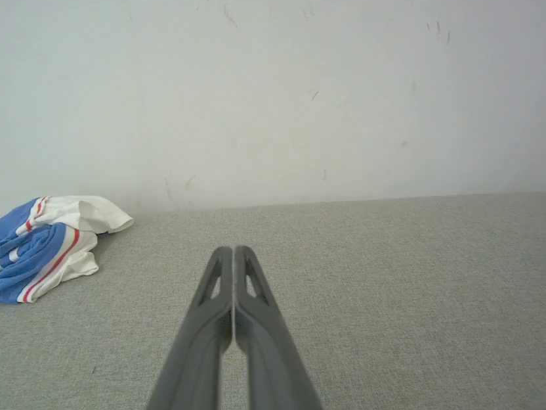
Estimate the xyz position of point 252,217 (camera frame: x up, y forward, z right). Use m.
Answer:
(-0.016, 0.423, -0.028)

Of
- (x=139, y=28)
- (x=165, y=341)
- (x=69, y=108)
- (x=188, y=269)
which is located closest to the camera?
(x=165, y=341)

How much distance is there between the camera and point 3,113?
1.448 feet

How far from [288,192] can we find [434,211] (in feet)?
0.77

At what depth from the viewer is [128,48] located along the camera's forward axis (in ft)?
1.38

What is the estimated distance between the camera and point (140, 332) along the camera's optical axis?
0.843 feet

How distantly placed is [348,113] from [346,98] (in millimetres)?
23

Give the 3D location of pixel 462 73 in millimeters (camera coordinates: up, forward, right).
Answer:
(193, 495, 279)

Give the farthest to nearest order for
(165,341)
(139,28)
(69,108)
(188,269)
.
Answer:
(69,108)
(139,28)
(188,269)
(165,341)

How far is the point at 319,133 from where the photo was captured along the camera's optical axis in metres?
0.52

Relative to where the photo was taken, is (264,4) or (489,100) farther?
(489,100)

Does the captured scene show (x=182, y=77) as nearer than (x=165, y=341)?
No

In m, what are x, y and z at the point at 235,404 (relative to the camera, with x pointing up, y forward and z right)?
(-0.133, 0.210, -0.025)

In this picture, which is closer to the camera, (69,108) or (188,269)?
(188,269)

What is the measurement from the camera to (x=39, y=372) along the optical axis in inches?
8.96

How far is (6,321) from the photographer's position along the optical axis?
27.0 centimetres

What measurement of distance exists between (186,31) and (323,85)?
205 mm

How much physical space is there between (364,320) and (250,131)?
335 mm

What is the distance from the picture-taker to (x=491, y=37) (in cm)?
47.1

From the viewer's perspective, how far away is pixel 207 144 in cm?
51.0

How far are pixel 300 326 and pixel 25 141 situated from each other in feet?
1.63

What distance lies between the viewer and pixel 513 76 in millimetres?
506

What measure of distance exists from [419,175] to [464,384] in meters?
0.42
